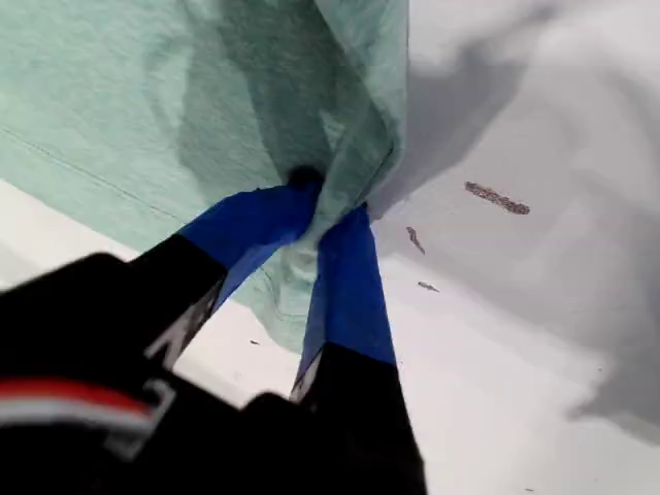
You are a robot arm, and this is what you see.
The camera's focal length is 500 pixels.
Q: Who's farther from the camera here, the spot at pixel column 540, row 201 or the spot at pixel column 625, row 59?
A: the spot at pixel column 540, row 201
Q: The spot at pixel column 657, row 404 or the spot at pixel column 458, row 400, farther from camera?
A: the spot at pixel column 458, row 400
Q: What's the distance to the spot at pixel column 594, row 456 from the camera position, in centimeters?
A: 18.7 centimeters
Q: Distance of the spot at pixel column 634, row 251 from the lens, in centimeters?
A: 13.1 centimeters
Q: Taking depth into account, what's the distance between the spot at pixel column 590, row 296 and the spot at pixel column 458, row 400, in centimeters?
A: 7.5 centimeters
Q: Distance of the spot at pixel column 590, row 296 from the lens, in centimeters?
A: 14.5 centimeters
